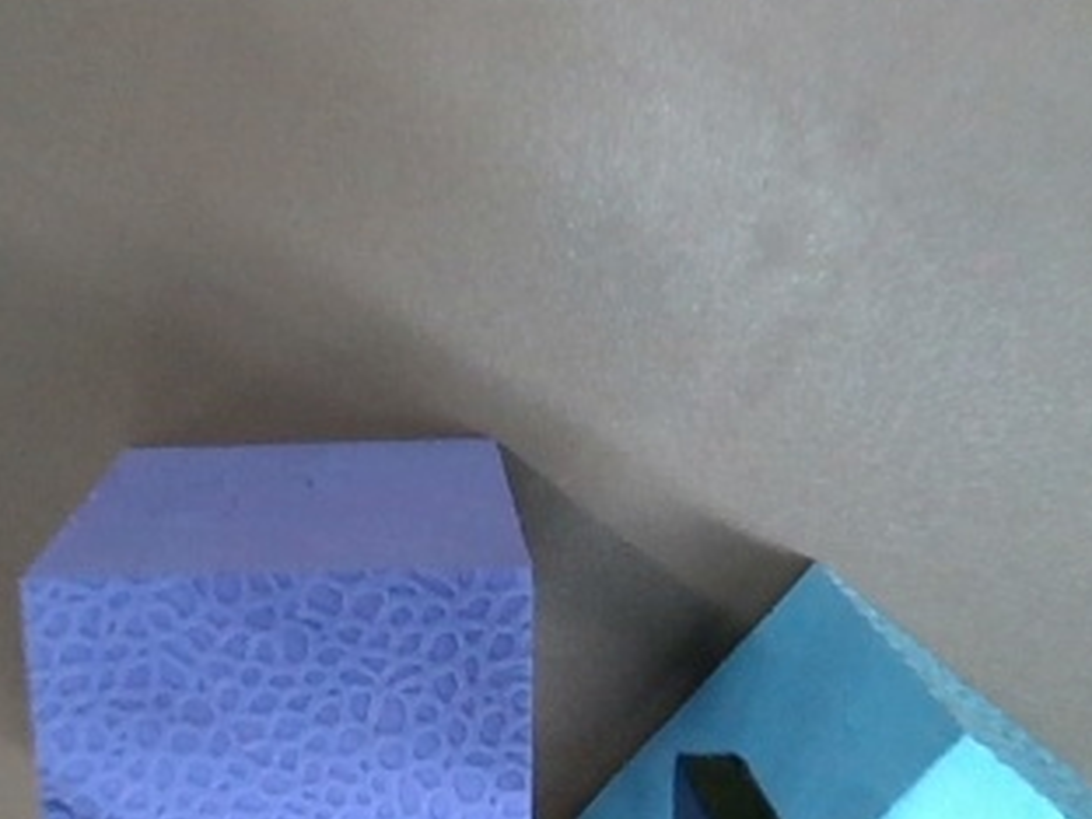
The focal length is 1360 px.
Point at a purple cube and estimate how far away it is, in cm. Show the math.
Pixel: (274, 635)
Edge pixels: (35, 741), (528, 735)
Apparent span = sqrt((528 - 35)**2 + (741 - 735)**2) = 493 px
Real span ~ 5.9 cm
Depth = focal length * real span / apparent span = 1360 * 5.9 / 493 = 16.3 cm
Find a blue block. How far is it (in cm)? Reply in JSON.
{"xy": [922, 806], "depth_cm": 16.5}
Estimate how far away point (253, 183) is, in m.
0.21
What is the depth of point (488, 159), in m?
0.21
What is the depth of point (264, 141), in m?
0.21
